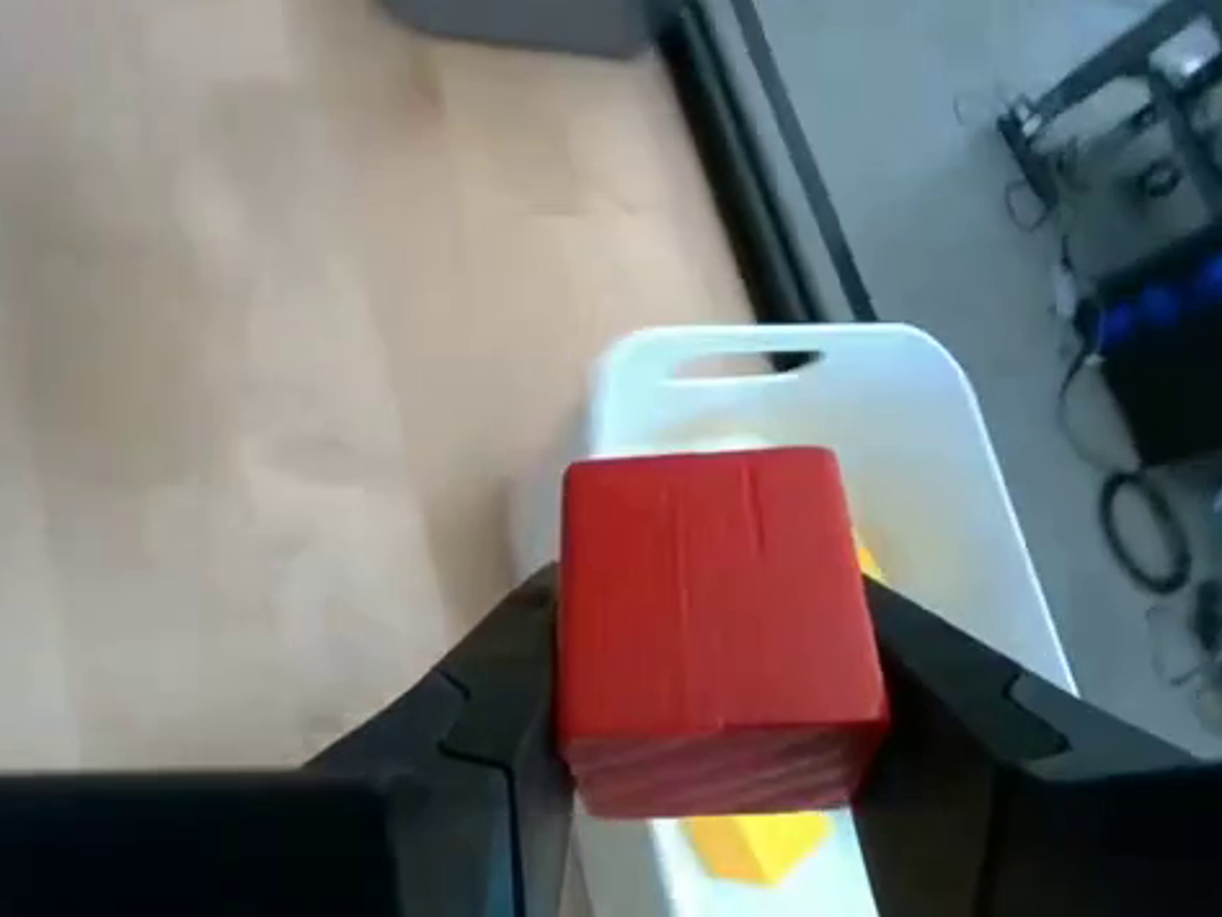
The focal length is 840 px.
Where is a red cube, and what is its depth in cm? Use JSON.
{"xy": [719, 690], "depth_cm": 7.4}
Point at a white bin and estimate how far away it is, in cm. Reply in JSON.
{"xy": [879, 404], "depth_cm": 28.1}
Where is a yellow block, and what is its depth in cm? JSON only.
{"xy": [753, 845], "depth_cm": 22.8}
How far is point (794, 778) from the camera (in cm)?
8.4
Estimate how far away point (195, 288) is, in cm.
24.0
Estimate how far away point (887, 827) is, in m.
0.081
